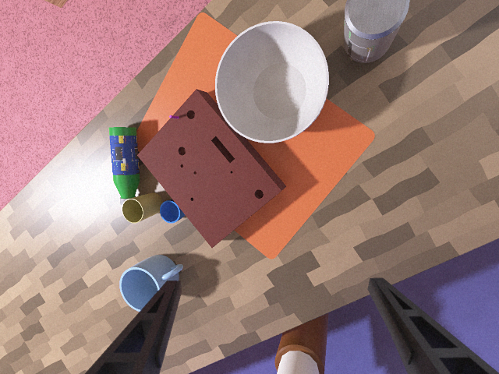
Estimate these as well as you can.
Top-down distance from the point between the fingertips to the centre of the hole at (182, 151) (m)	0.243
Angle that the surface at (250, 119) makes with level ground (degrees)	50
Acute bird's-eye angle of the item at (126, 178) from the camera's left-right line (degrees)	90
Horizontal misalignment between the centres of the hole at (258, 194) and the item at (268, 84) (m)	0.166
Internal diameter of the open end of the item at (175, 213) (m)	0.038
